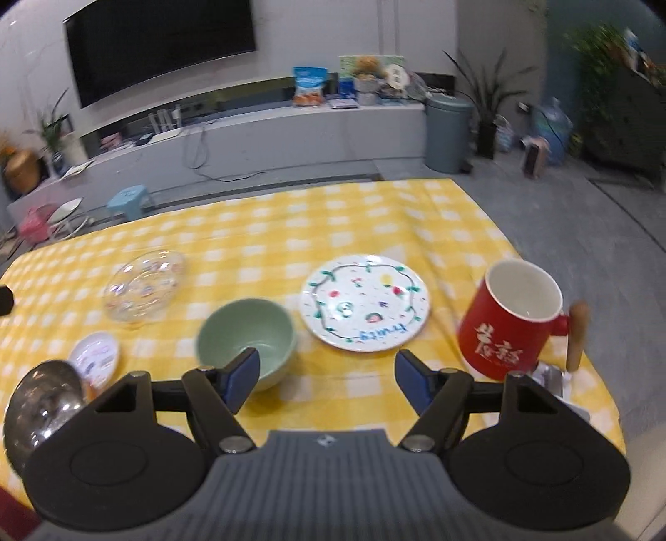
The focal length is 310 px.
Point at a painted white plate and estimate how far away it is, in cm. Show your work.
Pixel: (366, 302)
Opposite edges: (299, 303), (430, 303)
Size in pixels = 430 − 299 = 131 px
Actual size ≈ 14.8 cm
Distance from the camera = focal length × actual size ÷ size in pixels = 310 × 14.8 ÷ 131 = 35.0 cm
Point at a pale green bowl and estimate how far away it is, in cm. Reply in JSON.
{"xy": [246, 328], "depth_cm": 31.6}
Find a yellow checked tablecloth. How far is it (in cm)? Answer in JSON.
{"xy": [270, 233], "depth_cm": 48.3}
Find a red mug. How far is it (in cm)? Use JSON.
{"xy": [514, 320], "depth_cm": 22.2}
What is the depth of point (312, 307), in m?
0.35
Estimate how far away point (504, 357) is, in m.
0.24
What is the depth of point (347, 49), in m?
1.42
